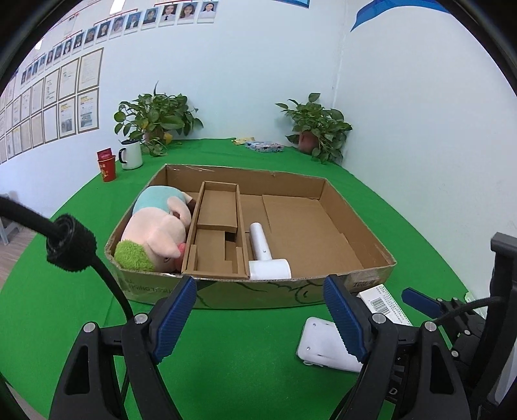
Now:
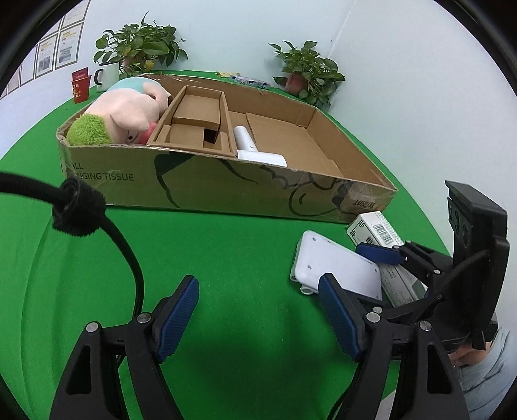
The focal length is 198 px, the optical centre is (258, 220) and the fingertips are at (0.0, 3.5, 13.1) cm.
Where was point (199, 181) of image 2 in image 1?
[223, 293]
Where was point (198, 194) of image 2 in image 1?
[224, 300]
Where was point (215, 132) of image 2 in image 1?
[234, 234]
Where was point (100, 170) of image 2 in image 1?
[148, 285]
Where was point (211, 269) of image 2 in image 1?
[235, 352]
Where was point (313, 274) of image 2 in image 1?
[311, 352]
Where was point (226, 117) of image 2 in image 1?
[240, 220]
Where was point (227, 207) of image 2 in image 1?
[246, 306]
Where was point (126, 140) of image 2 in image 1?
[163, 262]
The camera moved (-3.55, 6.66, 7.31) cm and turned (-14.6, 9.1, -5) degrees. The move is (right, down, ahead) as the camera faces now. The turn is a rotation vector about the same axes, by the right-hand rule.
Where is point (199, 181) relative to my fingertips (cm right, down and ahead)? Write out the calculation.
In image 1: (223, 293)
Lens distortion: too large to triangulate
Depth ≈ 18.6 cm
Right of the camera ≈ -5.8 cm
Down from the camera ≈ -3.9 cm
From the fingertips = (right, down, depth) - fingertips = (-5.8, -3.9, 18.6) - (0.0, 3.5, 13.1) = (-5.8, -7.4, 5.5) cm
Between the fingers? no
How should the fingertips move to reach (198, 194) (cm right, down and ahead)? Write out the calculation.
In image 1: (224, 300)
Lens distortion: too large to triangulate
Depth ≈ 19.9 cm
Right of the camera ≈ -6.2 cm
Down from the camera ≈ -2.7 cm
From the fingertips = (right, down, depth) - fingertips = (-6.2, -2.7, 19.9) - (0.0, 3.5, 13.1) = (-6.2, -6.2, 6.8) cm
Between the fingers? no
